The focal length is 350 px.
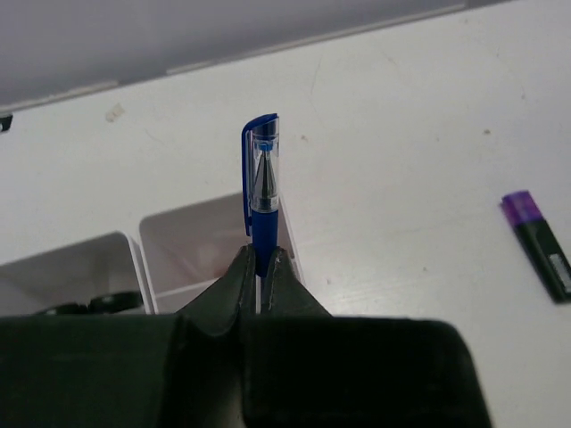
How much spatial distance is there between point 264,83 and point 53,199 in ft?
0.993

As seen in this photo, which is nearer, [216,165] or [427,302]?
[427,302]

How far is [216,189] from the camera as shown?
1.300 feet

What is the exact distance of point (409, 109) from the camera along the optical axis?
42.2 cm

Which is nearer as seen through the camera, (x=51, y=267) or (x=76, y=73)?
(x=51, y=267)

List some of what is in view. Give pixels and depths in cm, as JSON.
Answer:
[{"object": "thin blue pen", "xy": [261, 177], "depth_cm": 12.3}, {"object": "purple marker", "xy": [540, 241], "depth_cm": 31.1}, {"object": "white divided tray", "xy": [143, 259], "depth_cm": 22.5}]

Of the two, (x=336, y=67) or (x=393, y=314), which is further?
(x=336, y=67)

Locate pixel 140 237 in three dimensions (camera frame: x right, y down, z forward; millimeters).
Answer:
(-89, 13, 224)

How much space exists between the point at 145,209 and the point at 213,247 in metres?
0.163

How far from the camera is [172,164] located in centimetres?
42.2

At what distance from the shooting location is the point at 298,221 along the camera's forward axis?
36.5 cm

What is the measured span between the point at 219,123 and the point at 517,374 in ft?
1.311

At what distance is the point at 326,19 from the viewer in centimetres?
51.7

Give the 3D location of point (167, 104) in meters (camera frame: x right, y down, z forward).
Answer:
(-0.152, -0.153, 0.474)

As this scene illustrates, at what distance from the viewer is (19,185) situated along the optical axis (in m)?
0.436

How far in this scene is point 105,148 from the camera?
1.469ft

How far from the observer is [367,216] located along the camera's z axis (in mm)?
358

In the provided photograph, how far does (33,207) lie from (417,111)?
0.475 m
